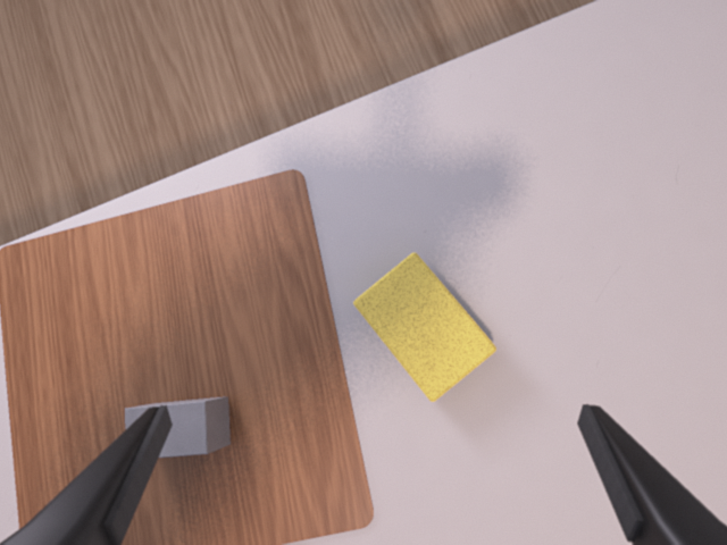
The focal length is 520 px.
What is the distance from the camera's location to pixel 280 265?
415 mm

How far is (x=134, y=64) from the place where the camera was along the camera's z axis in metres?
1.181

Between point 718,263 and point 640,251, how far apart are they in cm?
5.4

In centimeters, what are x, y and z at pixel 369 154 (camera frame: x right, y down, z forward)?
(0.6, -9.5, 41.9)

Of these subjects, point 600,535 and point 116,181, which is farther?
point 116,181

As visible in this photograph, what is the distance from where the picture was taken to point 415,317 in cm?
36.8

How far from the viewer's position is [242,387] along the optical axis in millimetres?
405

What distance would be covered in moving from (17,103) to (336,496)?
4.152 ft

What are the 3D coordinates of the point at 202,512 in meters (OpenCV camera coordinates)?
(-0.121, 0.182, 0.395)

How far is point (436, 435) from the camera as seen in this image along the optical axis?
377mm

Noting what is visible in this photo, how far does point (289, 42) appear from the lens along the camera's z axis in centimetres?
112.6

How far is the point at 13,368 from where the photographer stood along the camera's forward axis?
1.443 feet

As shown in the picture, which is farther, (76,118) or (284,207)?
(76,118)

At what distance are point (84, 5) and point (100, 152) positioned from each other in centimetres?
37.3

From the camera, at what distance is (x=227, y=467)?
0.397 meters

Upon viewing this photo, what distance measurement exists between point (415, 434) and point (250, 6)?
42.96 inches
